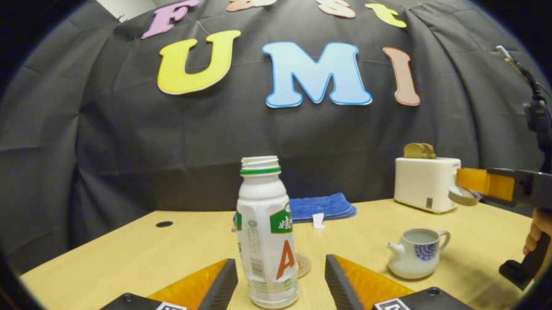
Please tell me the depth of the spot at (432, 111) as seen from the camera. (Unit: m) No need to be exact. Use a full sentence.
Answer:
The camera sees the spot at (432, 111) at a depth of 0.62 m.
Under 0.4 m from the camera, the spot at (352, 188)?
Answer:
no
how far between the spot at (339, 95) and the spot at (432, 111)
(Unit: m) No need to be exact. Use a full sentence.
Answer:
The distance of the spot at (339, 95) from the spot at (432, 111) is about 0.44 m.
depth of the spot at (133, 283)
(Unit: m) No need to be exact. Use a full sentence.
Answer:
The spot at (133, 283) has a depth from the camera of 0.19 m.
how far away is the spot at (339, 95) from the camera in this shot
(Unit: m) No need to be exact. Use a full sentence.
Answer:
The image puts the spot at (339, 95) at a depth of 0.63 m.
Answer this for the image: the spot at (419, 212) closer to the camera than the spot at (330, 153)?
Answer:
yes
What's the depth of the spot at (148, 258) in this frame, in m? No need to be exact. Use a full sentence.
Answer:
The spot at (148, 258) appears at a camera distance of 0.29 m.
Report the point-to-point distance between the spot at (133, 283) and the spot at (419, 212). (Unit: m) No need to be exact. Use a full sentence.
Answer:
Measured in 3D, the distance from the spot at (133, 283) to the spot at (419, 212) is 0.72 m.
